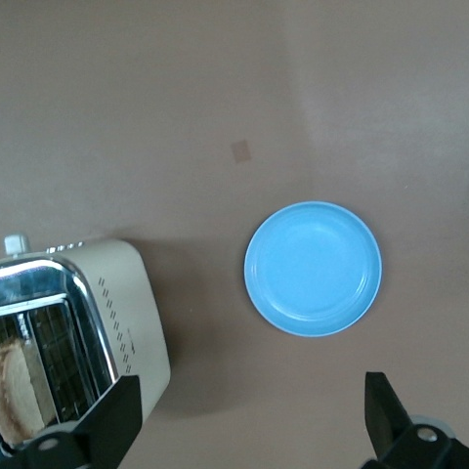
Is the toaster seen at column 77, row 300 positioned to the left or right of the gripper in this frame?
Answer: left
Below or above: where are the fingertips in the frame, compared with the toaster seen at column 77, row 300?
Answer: below
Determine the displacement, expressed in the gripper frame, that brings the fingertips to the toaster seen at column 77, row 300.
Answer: left: 20.0 cm / down: 2.2 cm / forward: 22.6 cm
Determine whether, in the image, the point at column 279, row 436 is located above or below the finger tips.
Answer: below
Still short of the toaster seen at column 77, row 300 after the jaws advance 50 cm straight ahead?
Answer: nope
